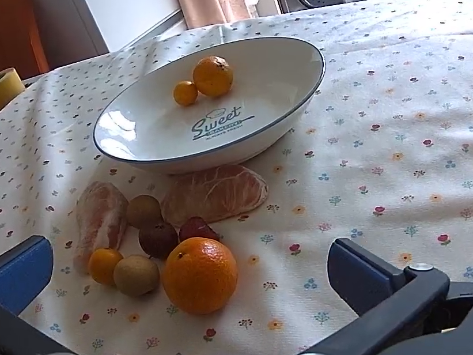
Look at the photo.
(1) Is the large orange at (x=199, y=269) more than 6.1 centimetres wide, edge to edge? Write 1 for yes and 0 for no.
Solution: 0
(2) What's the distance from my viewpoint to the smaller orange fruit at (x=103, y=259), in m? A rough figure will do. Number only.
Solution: 0.27
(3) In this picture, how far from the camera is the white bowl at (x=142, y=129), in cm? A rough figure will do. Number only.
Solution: 41
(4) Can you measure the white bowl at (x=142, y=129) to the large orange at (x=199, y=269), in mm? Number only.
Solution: 211
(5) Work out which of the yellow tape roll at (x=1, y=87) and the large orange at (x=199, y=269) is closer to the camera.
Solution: large orange
